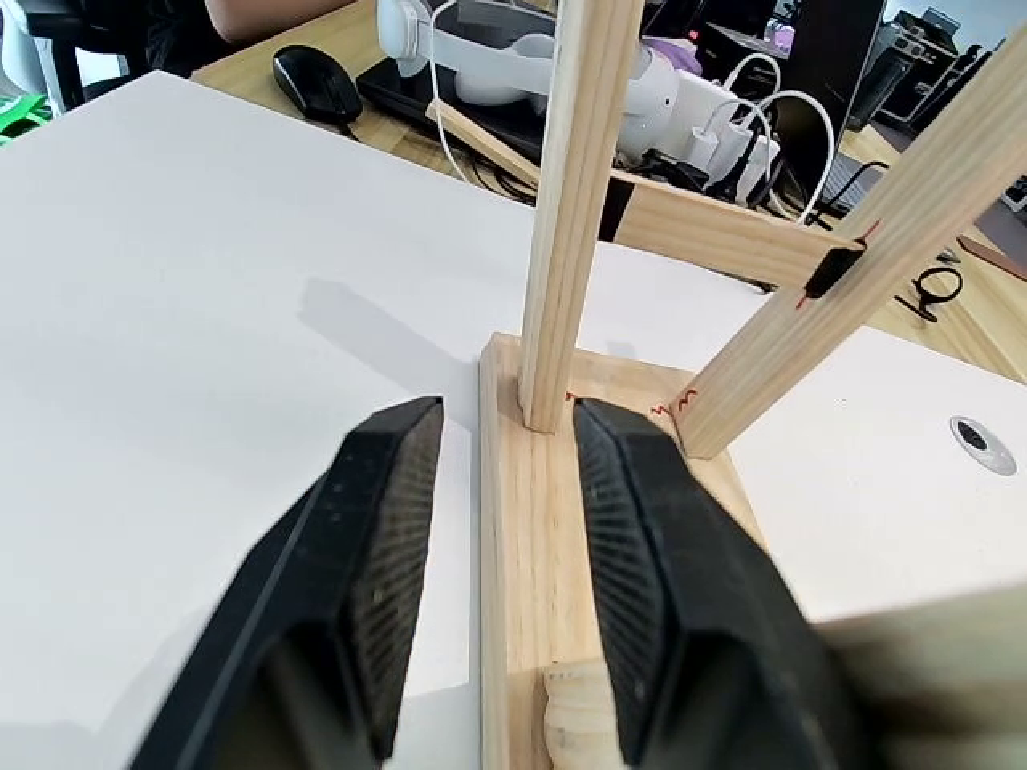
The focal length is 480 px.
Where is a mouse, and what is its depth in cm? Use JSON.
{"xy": [312, 79], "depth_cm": 43.6}
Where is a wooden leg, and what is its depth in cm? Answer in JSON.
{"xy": [597, 31], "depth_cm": 13.3}
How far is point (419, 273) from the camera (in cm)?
33.2
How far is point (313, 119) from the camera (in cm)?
44.0
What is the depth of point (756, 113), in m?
0.502
